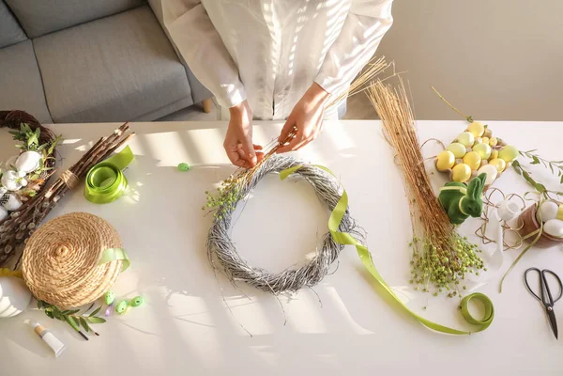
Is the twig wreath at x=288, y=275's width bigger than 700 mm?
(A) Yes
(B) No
(B)
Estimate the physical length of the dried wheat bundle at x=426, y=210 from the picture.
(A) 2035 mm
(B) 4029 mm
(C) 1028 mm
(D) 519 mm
(D)
